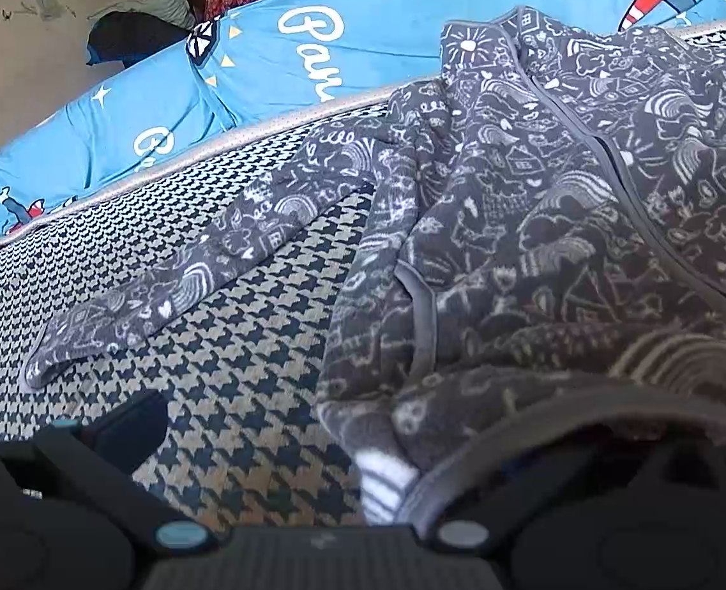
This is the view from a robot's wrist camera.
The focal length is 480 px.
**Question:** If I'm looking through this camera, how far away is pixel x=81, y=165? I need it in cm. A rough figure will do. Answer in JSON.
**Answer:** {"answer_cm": 68}

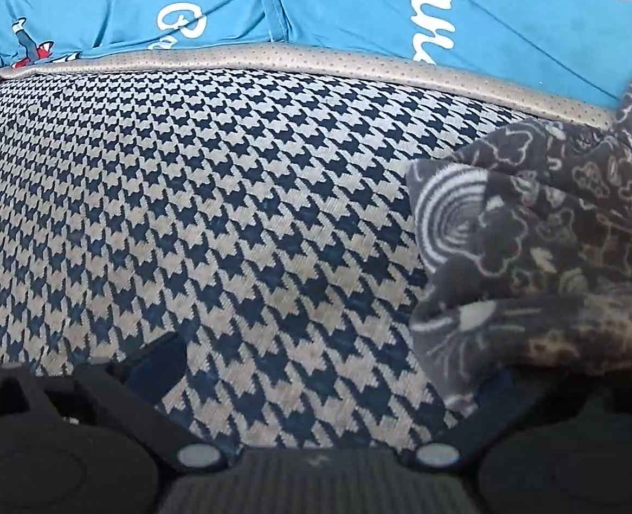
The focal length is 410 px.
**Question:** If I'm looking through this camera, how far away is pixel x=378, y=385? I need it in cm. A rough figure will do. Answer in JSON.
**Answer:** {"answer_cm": 17}

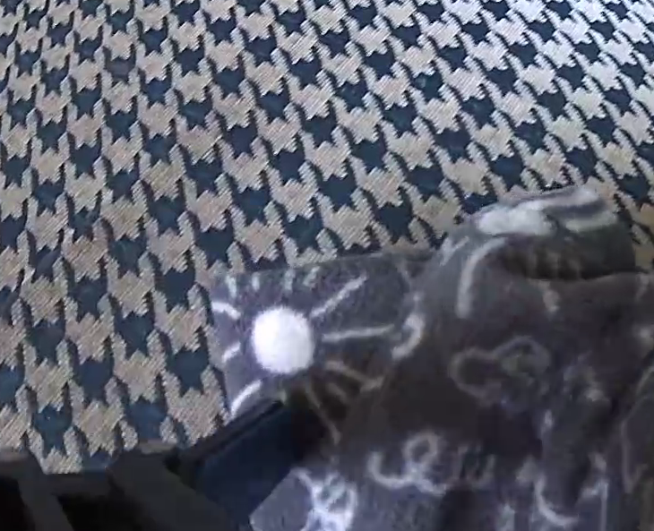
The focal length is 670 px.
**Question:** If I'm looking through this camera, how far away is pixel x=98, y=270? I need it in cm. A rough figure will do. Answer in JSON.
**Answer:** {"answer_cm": 23}

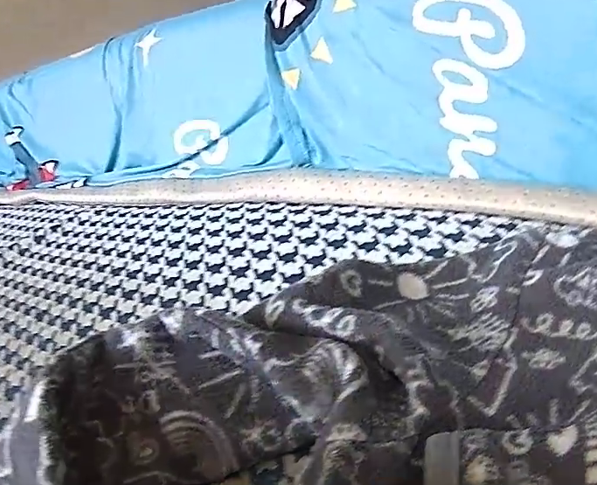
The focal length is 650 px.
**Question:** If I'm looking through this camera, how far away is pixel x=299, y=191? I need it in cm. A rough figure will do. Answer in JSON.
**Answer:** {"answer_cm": 51}

